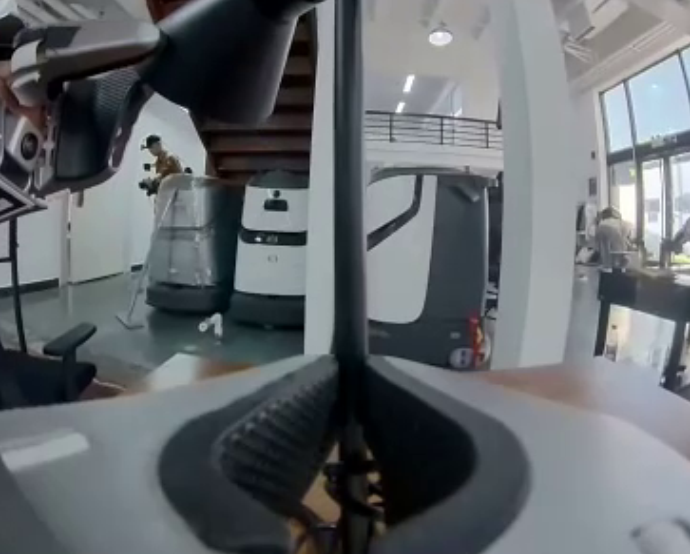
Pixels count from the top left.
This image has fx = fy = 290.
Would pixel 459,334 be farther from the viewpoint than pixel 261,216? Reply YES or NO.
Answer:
NO
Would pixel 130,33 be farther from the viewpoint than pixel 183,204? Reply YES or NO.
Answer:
NO
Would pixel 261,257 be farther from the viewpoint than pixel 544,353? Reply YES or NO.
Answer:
YES
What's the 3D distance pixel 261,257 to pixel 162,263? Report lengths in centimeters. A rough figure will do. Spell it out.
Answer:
ninety-four centimetres
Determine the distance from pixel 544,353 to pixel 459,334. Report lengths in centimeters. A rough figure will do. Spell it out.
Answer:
forty-eight centimetres
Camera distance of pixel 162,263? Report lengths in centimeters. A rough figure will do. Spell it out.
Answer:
two hundred fifteen centimetres
